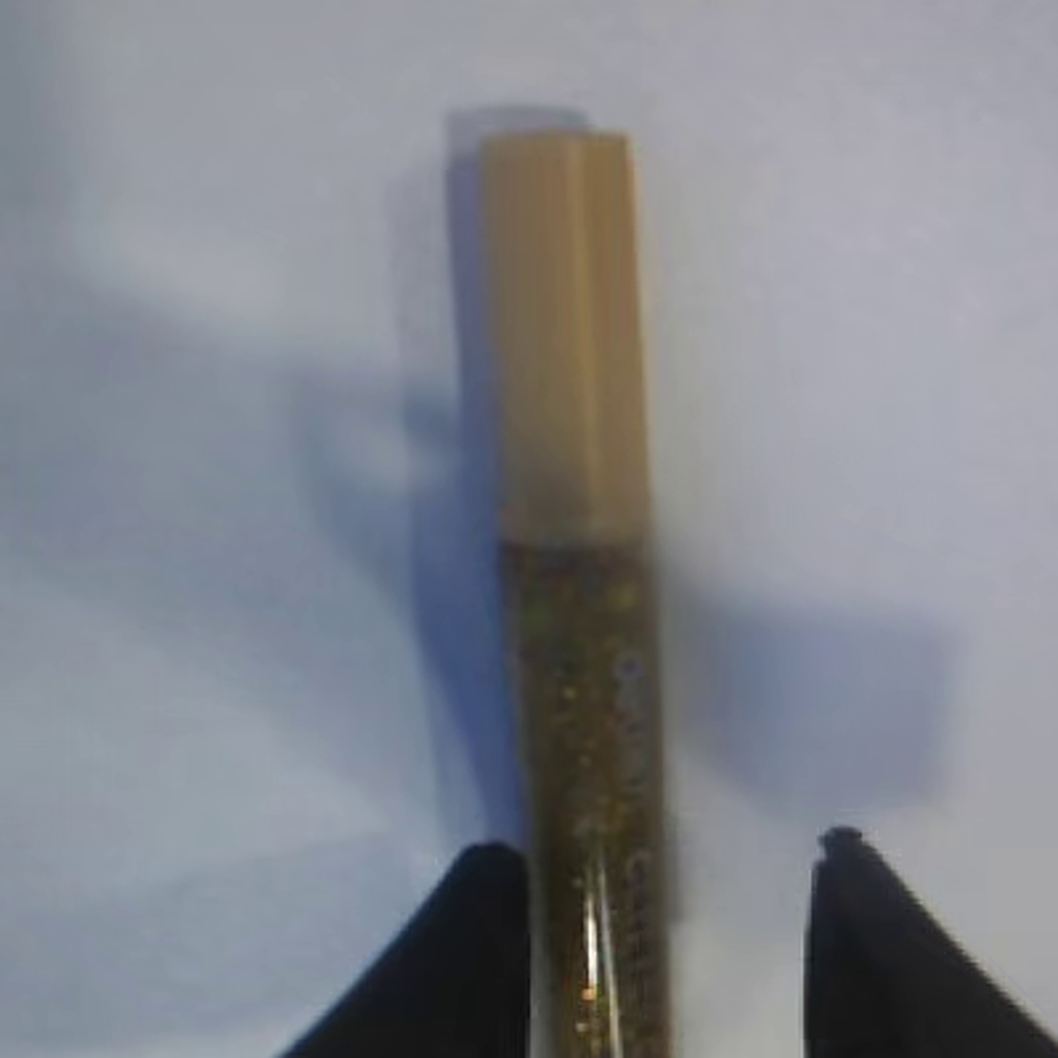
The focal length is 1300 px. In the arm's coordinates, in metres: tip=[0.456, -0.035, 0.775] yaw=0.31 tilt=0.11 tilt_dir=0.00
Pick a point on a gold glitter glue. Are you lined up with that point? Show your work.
Gold glitter glue: at (587, 796)
Going straight down, the gripper lands at: (667, 903)
Offset right in the picture ≈ -0.008 m
Offset up in the picture ≈ 0.012 m
Picture right, in the arm's axes = (cos(yaw), sin(yaw)) = (cos(0.31), sin(0.31)) = (0.952, 0.305)
Picture up, in the arm's axes = (-sin(yaw), cos(yaw)) = (-0.305, 0.952)
Move = offset right · picture right + offset up · picture up = -0.008 · (0.952, 0.305) + 0.012 · (-0.305, 0.952) = (-0.011, 0.009) m
Target = tip + move = (0.456, -0.035) + (-0.011, 0.009) = (0.445, -0.026) m
Distance to move = √((-0.011)² + 0.009²) = 0.014 m
Lined up (within 0.02 m)? 0.014 < 0.02, so yes
